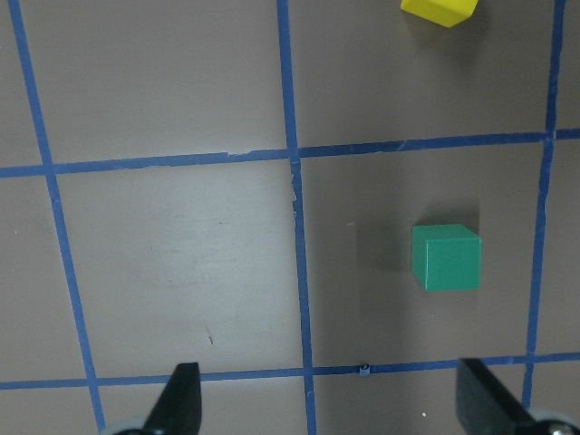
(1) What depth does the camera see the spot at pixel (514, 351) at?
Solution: About 452 mm.
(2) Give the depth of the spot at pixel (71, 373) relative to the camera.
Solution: About 466 mm.
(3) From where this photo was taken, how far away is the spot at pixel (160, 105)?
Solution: About 393 mm.
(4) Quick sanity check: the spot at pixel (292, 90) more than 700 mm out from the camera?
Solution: No.
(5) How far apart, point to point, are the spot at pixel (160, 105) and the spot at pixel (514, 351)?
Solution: About 443 mm.
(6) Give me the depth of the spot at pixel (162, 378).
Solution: About 465 mm.
